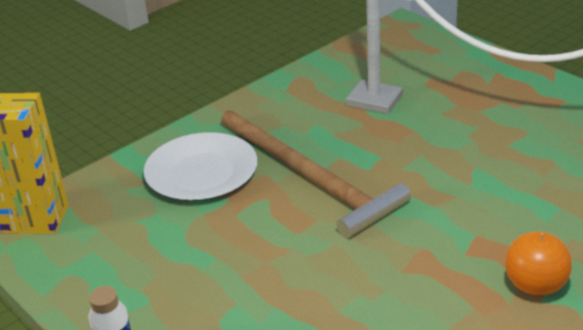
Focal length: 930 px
the plate at 200,165 depth from viewpoint (meters) ... 1.34
range to the bottle at 110,328 (meters) ... 1.00
the box at 14,163 or the spot at 568,133 farther away ... spot at 568,133
